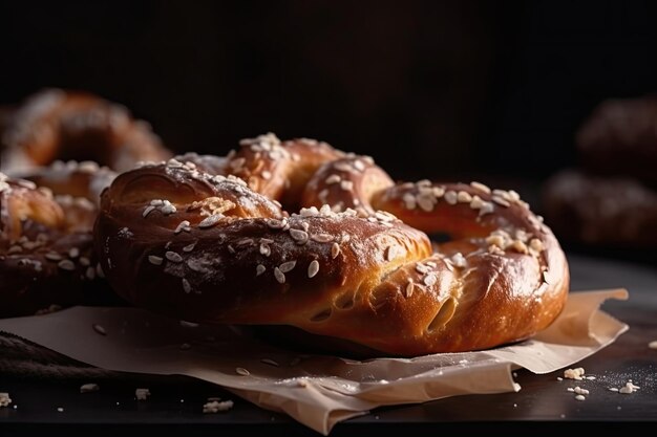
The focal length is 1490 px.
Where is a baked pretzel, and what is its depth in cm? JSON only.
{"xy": [330, 253], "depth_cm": 39.8}
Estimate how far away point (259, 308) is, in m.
0.394
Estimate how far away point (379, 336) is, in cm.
40.2
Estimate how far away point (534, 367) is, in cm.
41.6
